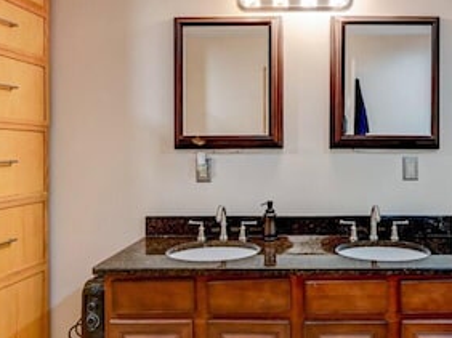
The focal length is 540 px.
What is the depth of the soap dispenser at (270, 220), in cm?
269.0
